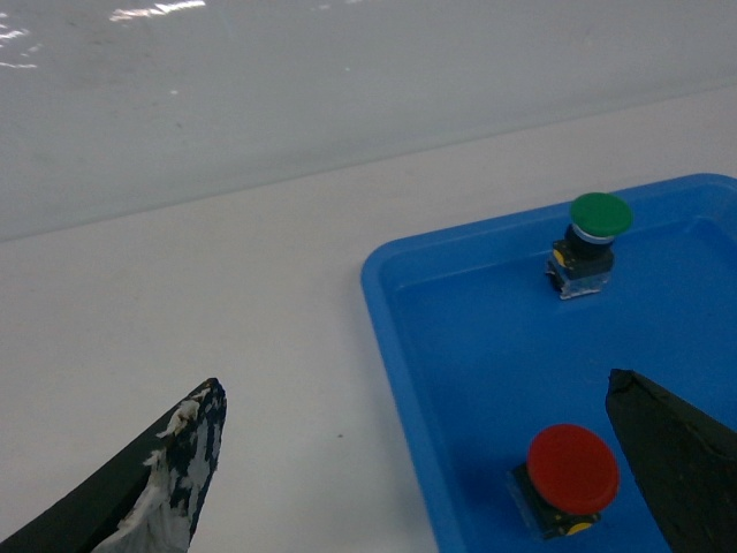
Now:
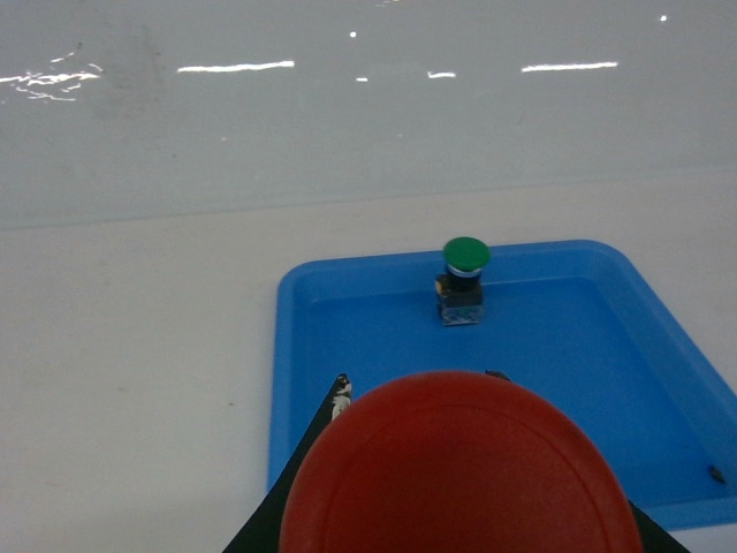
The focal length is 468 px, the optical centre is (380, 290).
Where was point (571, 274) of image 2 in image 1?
[686, 216]
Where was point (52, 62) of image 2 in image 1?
[2, 18]
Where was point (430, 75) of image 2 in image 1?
out of view
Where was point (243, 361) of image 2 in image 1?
[336, 377]
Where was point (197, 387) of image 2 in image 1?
[291, 419]
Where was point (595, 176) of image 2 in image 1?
[665, 91]
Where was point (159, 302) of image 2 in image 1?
[208, 314]
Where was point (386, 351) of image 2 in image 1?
[505, 342]
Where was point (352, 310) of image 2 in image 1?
[448, 294]
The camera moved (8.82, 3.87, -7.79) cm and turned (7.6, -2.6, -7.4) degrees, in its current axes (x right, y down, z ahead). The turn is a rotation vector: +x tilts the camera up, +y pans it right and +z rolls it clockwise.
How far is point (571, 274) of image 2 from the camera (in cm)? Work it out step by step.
Match in image 1: (686, 216)
Lens distortion: small
Without the rotation = (686, 216) rotated by (-7.6, 2.6, 7.4) degrees = (718, 319)
Parallax in x = 718 − 571 = 147 px
Pixels from centre = 718 − 380 = 338 px
Depth = (focal length × move right − pixels from centre × move ahead) / parallax = (468 × 8.82 − 338 × (-7.79)) / 147 = (4127.76 − (-2633.02)) / 147 = 6760.78 / 147 = 46.0 cm
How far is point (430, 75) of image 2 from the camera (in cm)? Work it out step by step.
Match in image 1: out of view, so can't triangulate
Depth ≈ 52.8 cm
